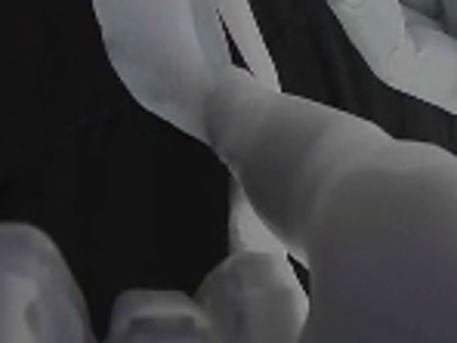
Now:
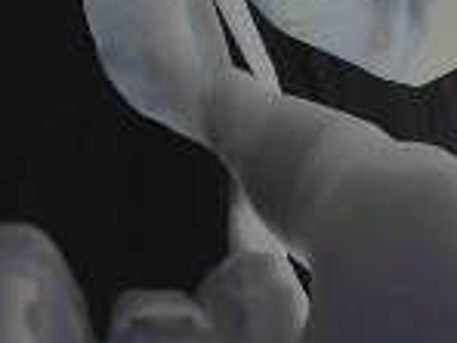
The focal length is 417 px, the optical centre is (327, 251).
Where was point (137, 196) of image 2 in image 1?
[163, 199]
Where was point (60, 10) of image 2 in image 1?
[87, 16]
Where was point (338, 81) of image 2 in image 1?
[359, 88]
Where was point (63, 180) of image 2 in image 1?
[90, 183]
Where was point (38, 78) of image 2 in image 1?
[65, 82]
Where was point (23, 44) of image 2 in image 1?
[50, 49]
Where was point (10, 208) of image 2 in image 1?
[38, 210]
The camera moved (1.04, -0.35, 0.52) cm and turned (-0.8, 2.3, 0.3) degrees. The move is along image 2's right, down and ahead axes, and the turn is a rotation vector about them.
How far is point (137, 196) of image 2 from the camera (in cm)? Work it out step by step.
Same point in image 1: (163, 199)
Lens distortion: too large to triangulate
Depth ~ 56.2 cm
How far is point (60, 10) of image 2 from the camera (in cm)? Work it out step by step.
Same point in image 1: (87, 16)
Lens distortion: too large to triangulate
Depth ~ 46.2 cm
